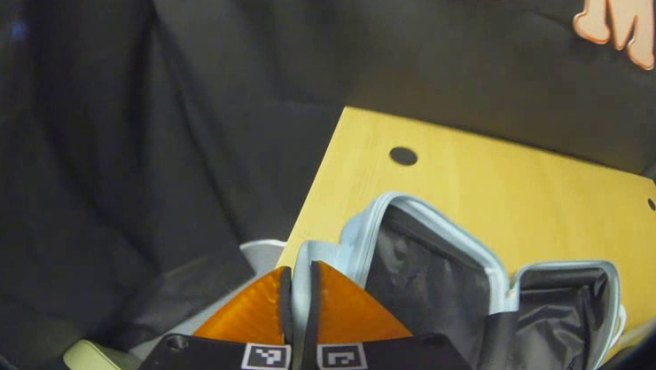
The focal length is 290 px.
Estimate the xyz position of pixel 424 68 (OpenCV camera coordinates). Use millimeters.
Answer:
(184, -238, 465)

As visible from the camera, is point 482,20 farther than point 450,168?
No

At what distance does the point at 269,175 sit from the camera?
718 mm

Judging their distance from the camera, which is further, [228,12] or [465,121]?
[465,121]

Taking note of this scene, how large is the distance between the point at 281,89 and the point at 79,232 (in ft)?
1.859

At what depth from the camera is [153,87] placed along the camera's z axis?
0.456m

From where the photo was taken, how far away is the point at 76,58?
28.8 centimetres

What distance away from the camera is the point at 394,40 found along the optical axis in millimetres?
431

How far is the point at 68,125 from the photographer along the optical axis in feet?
1.086

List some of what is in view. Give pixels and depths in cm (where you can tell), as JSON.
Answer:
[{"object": "wooden table", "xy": [519, 180], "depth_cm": 46.1}, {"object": "pale blue suitcase", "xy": [422, 224]}]

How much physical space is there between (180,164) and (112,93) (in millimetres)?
250

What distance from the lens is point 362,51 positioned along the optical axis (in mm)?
466

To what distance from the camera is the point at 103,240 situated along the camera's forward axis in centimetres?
47.6

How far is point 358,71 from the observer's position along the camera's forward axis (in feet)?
1.657

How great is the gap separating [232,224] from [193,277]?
0.225 meters

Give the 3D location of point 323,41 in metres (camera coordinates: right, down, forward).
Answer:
(-0.005, -0.298, 0.459)

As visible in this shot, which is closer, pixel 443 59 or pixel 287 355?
pixel 287 355

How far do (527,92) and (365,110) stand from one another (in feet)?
1.150
